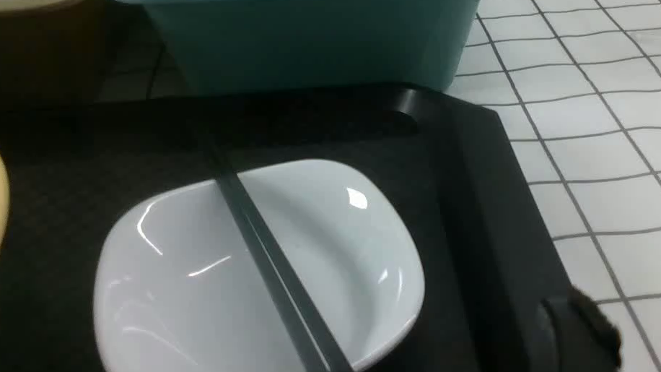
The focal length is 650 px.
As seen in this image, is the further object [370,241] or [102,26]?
[102,26]

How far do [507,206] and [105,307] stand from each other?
167 millimetres

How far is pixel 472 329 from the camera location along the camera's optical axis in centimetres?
26.8

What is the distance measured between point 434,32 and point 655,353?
7.45 inches

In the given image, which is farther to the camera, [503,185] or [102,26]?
[102,26]

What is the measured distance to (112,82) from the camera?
433mm

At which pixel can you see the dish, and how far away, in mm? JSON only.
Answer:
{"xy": [183, 307], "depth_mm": 272}

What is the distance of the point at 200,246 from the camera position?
0.298 meters

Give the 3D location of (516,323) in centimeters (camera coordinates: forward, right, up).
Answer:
(23.4, 6.7, -5.0)

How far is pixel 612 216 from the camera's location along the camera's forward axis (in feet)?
1.057

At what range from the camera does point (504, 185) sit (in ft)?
0.935

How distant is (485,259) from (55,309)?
18.8cm

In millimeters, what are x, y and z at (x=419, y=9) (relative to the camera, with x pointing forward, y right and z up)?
(328, 45, 89)

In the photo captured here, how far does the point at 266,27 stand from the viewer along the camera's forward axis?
358mm

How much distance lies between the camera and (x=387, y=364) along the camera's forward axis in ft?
0.856

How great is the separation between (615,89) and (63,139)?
1.089 ft

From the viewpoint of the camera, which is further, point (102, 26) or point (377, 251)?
point (102, 26)

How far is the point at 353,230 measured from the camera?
289 mm
